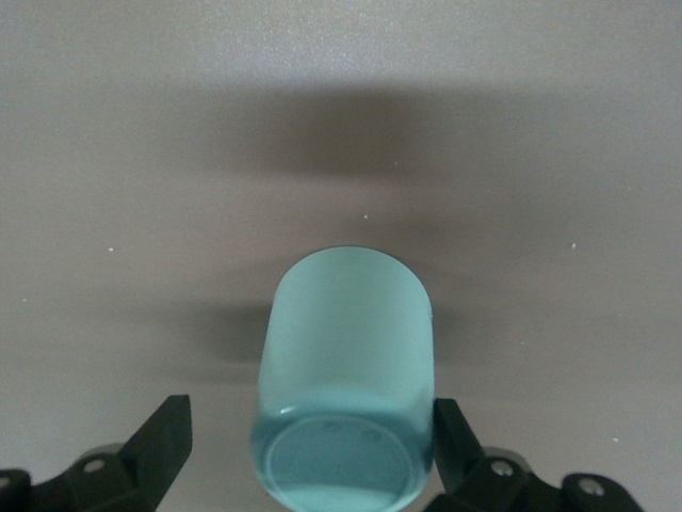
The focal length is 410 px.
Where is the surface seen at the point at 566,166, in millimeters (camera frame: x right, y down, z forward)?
(88, -36, 161)

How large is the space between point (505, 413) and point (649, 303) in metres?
0.086

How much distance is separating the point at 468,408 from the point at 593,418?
0.212 ft

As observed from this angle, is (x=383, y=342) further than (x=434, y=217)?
No

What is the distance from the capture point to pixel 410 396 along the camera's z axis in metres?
0.124

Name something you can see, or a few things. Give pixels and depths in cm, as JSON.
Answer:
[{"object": "mint green plastic cup", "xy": [347, 374], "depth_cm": 12.1}]

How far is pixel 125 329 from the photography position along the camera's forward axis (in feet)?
0.671

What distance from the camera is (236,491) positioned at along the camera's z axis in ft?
0.816

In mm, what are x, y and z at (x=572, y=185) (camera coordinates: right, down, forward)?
(92, -29, 164)

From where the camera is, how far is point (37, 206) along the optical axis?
181mm

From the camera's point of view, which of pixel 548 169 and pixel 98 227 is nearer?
pixel 548 169

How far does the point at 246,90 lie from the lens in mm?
157

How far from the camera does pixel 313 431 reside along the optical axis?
11.9 centimetres

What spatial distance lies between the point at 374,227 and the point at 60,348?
174 mm

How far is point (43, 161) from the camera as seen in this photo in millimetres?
172

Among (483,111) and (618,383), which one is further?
(618,383)

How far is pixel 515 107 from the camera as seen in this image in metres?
0.154

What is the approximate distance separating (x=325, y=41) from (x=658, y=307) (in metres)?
0.183
